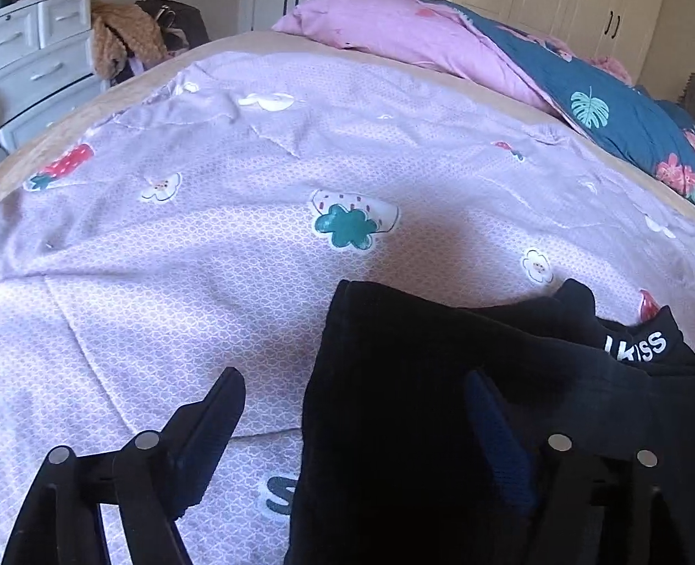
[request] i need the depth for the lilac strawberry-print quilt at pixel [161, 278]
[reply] 16.2 cm.
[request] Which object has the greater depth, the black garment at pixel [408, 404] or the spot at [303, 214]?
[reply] The spot at [303, 214].
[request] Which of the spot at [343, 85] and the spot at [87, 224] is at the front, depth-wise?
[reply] The spot at [87, 224].
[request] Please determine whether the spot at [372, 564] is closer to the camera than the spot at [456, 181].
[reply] Yes.
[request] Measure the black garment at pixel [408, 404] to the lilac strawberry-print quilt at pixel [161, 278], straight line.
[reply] 13.8 cm.
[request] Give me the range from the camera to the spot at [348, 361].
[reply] 13.5 cm.
